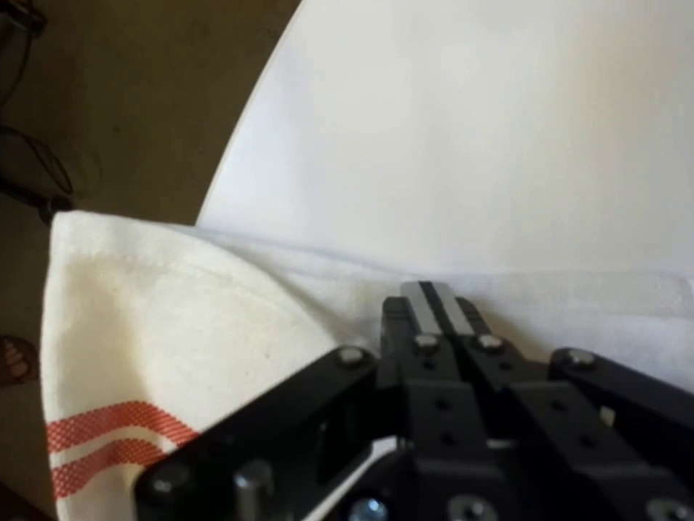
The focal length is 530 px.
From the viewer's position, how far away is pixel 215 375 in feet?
0.621

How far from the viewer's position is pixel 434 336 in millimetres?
133

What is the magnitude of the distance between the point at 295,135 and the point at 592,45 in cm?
10.2

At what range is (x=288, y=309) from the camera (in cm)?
18.2

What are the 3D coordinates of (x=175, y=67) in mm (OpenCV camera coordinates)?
(-380, -427, 1158)

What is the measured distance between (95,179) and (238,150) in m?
1.159

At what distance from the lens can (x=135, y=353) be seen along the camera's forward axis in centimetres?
19.2

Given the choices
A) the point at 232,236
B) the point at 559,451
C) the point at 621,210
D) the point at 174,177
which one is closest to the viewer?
the point at 559,451

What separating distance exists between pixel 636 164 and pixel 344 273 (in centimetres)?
9.8

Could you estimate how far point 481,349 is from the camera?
0.129 metres

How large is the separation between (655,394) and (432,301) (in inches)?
2.39

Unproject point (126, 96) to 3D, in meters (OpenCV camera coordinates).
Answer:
(-0.505, -0.375, 1.192)

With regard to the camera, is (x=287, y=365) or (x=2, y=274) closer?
(x=287, y=365)

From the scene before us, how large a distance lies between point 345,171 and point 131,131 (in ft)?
3.752

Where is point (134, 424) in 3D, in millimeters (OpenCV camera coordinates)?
(-79, 61, 194)

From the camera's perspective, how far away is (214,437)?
0.095m

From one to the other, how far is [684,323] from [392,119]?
11.0 centimetres

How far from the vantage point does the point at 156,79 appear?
117.1 cm

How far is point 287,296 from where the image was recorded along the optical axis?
18.2 centimetres

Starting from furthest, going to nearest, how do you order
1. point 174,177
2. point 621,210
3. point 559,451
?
point 174,177 > point 621,210 > point 559,451

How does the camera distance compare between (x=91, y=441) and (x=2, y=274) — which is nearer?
(x=91, y=441)

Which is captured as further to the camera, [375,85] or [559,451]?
[375,85]

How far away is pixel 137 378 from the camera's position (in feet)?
0.633
